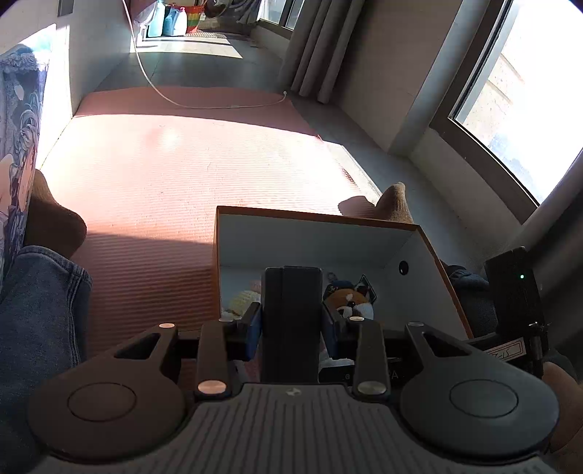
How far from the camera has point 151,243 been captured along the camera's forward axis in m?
0.366

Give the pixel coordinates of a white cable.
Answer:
[235,107]

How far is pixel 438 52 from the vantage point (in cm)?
56.0

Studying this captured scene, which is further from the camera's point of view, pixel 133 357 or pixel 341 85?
pixel 341 85

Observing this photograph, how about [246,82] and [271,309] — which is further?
[246,82]

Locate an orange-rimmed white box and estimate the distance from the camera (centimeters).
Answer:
(316,218), 32.8 centimeters

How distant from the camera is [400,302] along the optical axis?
1.340 ft

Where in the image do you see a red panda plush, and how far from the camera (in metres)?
[351, 299], 0.328 metres

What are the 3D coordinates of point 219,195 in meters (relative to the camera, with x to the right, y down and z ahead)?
(-0.136, -0.087, 0.471)

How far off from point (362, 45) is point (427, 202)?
2.209 ft

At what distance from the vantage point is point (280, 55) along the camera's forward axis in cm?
150.2

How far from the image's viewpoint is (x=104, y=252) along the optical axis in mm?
327

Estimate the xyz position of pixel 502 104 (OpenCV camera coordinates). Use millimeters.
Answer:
(629, -421, 555)

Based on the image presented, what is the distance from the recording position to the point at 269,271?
13.5 centimetres

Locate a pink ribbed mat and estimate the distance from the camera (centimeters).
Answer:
(182, 164), 50.0 centimeters

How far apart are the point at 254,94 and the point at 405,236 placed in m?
0.720

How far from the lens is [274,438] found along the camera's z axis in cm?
4.4

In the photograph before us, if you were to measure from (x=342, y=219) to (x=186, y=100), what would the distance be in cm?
64.3

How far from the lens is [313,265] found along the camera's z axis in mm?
410

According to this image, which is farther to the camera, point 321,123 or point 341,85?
point 341,85

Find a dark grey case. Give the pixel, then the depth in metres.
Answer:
[291,313], 0.132 metres

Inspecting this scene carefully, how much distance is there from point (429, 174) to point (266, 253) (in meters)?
0.700
